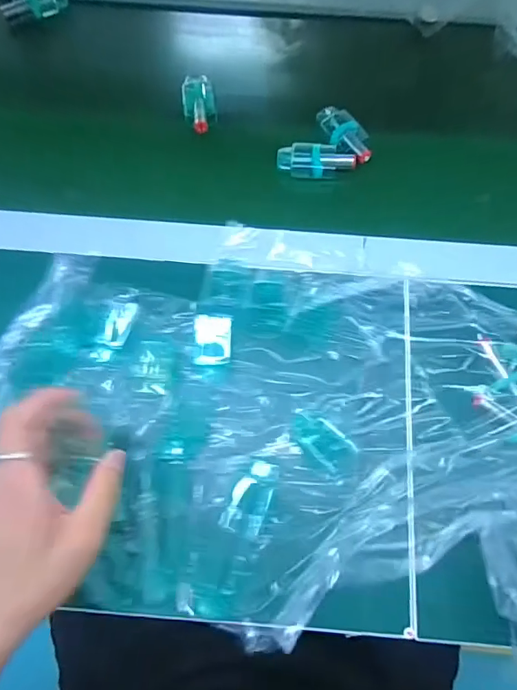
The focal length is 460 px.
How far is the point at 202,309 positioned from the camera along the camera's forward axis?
40.6 centimetres

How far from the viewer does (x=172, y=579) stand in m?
0.35

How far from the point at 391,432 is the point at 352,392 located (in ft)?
0.15

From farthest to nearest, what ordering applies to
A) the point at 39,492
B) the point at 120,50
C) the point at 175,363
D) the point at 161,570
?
the point at 120,50
the point at 175,363
the point at 161,570
the point at 39,492

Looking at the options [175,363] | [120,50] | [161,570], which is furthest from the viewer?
[120,50]

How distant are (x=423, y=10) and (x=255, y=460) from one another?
1.764 feet

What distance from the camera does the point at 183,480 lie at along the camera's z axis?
36.3 centimetres

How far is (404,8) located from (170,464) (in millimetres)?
572

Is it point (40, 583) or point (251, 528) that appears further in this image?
point (251, 528)

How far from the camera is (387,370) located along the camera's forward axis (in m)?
0.38

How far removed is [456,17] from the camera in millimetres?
519

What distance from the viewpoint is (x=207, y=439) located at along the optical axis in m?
0.37

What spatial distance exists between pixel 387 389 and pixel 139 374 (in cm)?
20.6

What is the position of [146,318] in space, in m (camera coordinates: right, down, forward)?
(-0.099, -0.023, 0.402)

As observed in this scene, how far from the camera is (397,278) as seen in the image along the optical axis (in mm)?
407

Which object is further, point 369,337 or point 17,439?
point 369,337

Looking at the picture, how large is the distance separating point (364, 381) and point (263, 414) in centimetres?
8.8

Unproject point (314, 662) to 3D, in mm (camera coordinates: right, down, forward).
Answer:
(47, 267, 388)

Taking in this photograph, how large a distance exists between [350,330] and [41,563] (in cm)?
28.3

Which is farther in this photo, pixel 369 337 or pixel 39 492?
pixel 369 337

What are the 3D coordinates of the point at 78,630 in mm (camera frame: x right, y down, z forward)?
(-181, 286, 461)

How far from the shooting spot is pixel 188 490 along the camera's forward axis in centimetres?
36.2

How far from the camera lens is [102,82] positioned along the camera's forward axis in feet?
2.92
